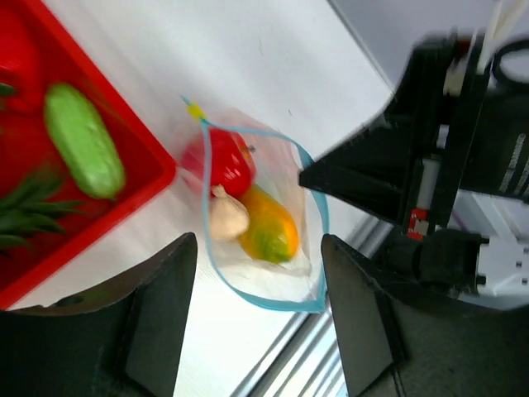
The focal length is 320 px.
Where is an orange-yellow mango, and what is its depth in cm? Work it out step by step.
Location: (269, 226)
Endpoints: (244, 250), (285, 209)
Size in pixels = sqrt((285 - 244)^2 + (250 - 209)^2) = 58 px
Physical size: about 6.5 cm
Distance from the camera = focal length * physical size / size in pixels = 320 * 6.5 / 58 = 35.9 cm
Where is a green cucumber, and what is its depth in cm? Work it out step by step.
Location: (85, 141)
Endpoints: (52, 87), (114, 195)
Size in pixels = sqrt((114 - 52)^2 + (195 - 87)^2) = 125 px
Physical size: about 12.1 cm
Distance from the camera = focal length * physical size / size in pixels = 320 * 12.1 / 125 = 31.0 cm
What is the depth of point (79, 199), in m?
0.319
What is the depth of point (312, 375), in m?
0.430
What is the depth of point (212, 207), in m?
0.330
